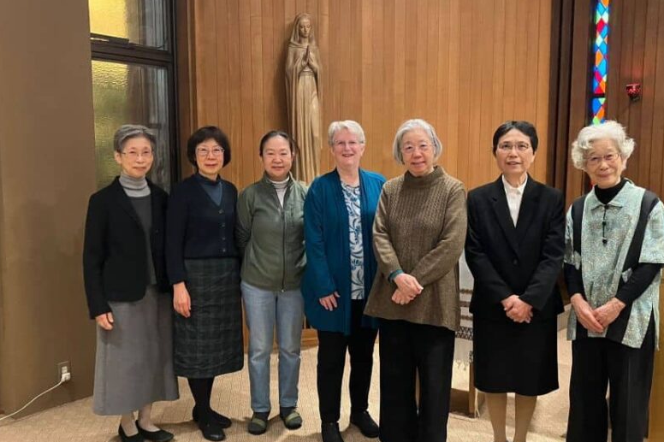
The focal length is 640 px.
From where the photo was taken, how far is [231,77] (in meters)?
4.15

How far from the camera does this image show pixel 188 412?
328 cm

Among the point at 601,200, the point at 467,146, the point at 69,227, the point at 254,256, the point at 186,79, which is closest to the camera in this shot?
the point at 601,200

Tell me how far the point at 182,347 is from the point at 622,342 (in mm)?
1814

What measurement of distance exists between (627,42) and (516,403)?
3.82 metres

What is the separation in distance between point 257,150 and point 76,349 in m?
1.67

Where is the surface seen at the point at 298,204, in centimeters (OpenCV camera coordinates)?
(-15, -7, 289)

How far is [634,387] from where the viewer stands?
7.44 feet

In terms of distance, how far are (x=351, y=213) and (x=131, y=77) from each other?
203cm

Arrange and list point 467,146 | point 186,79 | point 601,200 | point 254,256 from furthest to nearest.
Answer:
point 467,146
point 186,79
point 254,256
point 601,200

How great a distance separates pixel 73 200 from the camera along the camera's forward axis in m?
3.40

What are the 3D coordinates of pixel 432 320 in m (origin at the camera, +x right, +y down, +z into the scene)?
(0.38, 0.38, 2.40)

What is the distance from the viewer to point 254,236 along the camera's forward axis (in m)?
2.87

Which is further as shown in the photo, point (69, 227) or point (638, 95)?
point (638, 95)

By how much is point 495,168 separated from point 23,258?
3.49 m

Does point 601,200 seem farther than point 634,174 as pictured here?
No

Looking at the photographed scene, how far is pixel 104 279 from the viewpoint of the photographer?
8.85ft

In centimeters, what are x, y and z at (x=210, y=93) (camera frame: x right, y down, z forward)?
(-78, -82, 412)

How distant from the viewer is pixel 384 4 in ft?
15.2

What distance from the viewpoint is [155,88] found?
4.11 m

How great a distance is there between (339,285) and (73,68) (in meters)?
1.89

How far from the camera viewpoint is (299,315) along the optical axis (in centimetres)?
297

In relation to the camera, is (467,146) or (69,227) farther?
(467,146)
